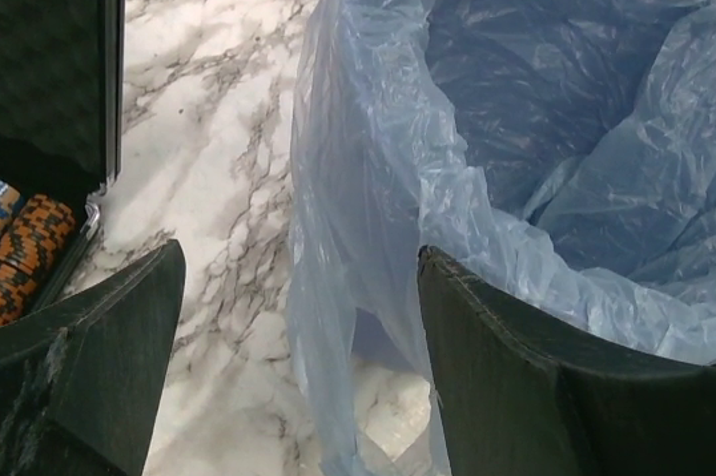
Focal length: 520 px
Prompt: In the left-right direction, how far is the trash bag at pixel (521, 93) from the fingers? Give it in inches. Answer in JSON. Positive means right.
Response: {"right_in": 6}

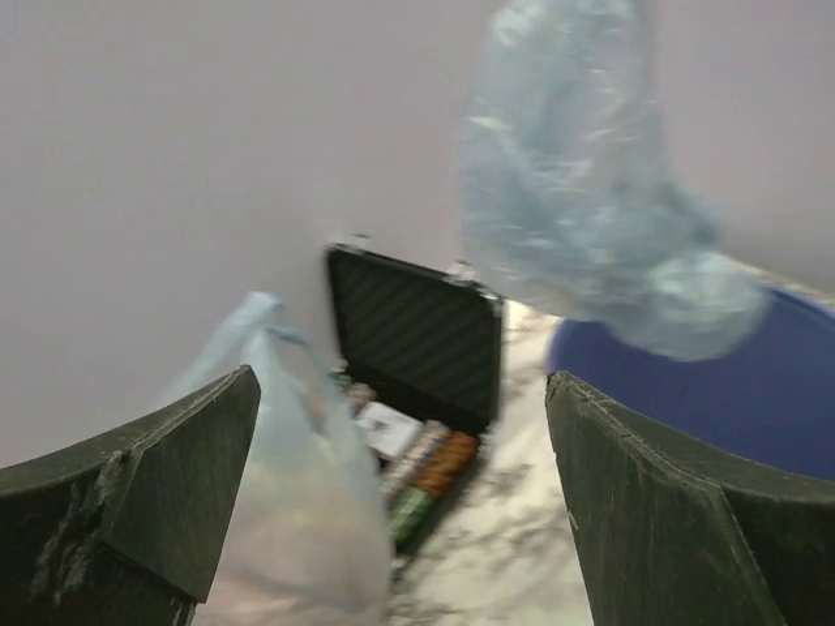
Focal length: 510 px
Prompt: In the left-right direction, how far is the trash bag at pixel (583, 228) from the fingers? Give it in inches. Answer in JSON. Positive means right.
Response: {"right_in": 4}

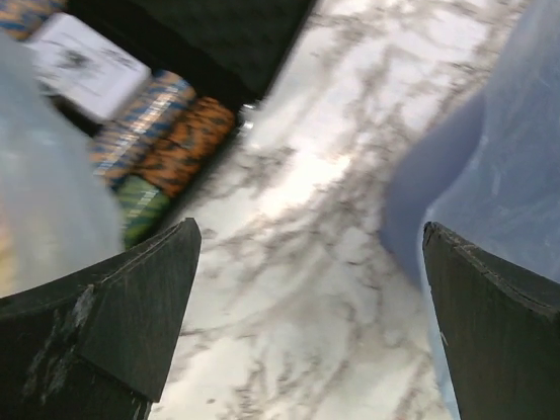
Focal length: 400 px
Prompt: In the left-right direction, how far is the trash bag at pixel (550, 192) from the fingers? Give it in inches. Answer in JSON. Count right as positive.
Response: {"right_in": 5}

